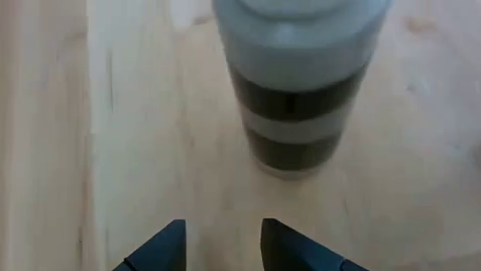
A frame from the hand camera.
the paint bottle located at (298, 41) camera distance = 6 centimeters.
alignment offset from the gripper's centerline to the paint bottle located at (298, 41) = Right by 1 centimeter, up by 6 centimeters.
